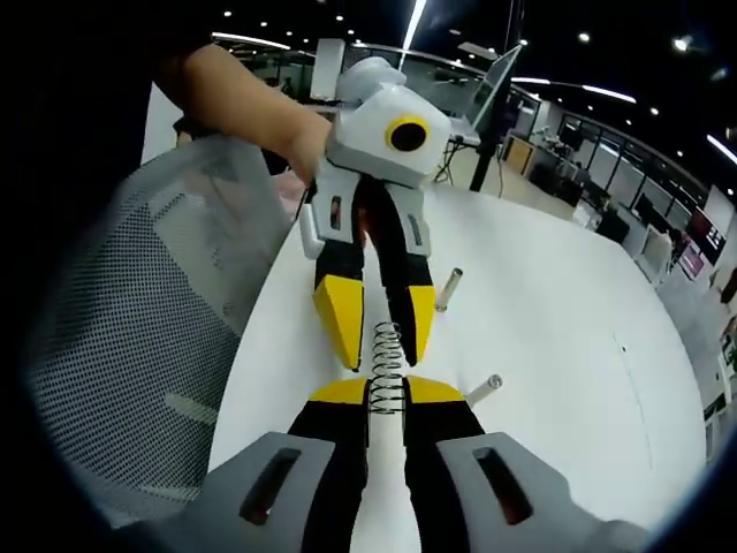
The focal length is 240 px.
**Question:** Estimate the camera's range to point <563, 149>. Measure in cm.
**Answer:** about 366.6cm

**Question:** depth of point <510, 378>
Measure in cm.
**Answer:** about 21.6cm

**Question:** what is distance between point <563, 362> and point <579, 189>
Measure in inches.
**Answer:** about 221.7in

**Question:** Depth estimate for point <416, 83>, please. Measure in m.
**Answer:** about 4.214m

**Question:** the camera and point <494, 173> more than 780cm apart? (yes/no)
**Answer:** no

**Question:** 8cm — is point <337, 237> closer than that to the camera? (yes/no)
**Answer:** no

